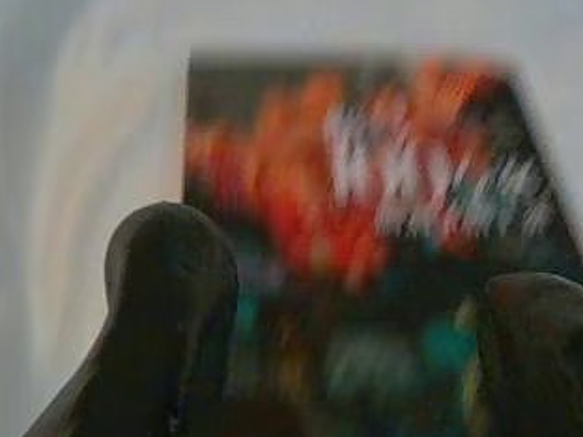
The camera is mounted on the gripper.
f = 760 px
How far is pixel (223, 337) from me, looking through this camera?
9.3 cm
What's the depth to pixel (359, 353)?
23.2 cm
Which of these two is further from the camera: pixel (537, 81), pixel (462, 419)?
pixel (537, 81)
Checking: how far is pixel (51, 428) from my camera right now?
6.5 cm
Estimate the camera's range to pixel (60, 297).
23.8 cm
